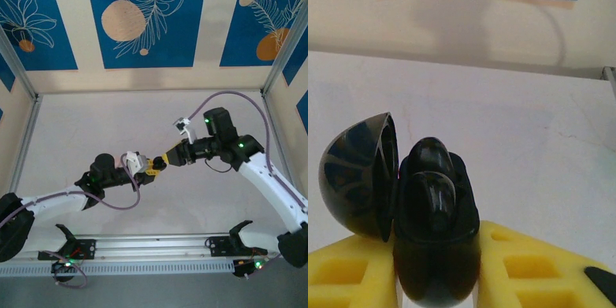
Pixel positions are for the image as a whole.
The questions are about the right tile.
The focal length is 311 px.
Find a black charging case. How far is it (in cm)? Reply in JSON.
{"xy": [436, 249], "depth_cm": 6.3}
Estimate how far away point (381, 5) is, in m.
0.687
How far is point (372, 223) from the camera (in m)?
0.065
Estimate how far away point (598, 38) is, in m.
0.593
